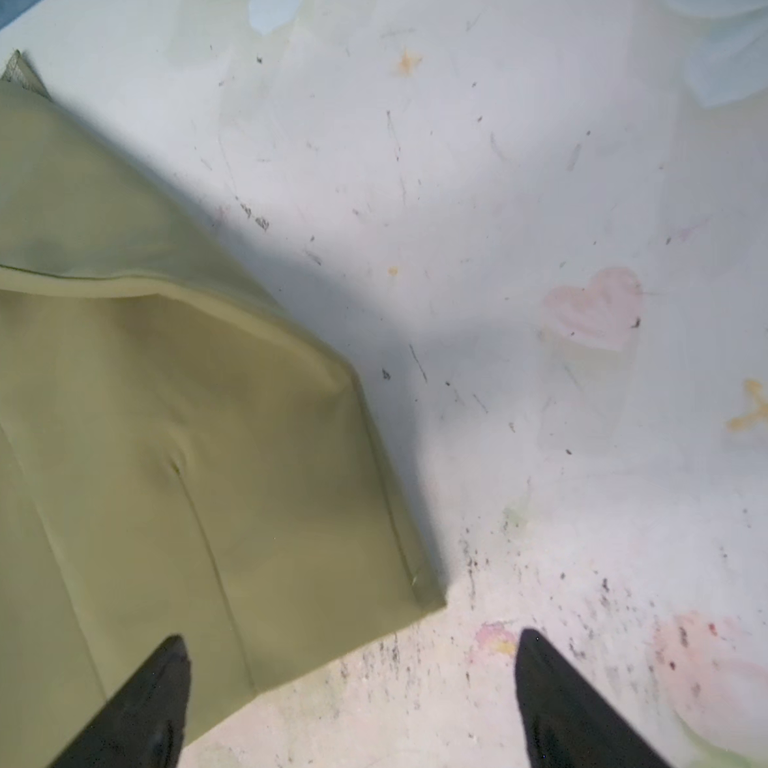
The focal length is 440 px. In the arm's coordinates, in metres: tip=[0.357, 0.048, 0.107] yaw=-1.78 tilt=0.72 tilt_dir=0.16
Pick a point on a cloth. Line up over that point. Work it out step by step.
Cloth: at (50, 457)
Going straight down, the gripper lands at: (410, 579)
Gap right in the image ≈ -0.177 m
Gap up in the image ≈ 0.051 m
Image right, in the arm's axes = (cos(yaw), sin(yaw)) = (cos(-1.78), sin(-1.78)) = (-0.208, -0.978)
Image up, in the arm's axes = (-sin(yaw), cos(yaw)) = (0.978, -0.208)
Move = gap right × image right + gap up × image up = -0.177 × (-0.208, -0.978) + 0.051 × (0.978, -0.208) = (0.087, 0.162) m
New position = tip + move = (0.357, 0.048) + (0.087, 0.162) = (0.444, 0.210) m
Distance to move = √(0.087² + 0.162²) = 0.184 m
Already lined up (within 0.02 m)? 0.184 ≥ 0.02, so no
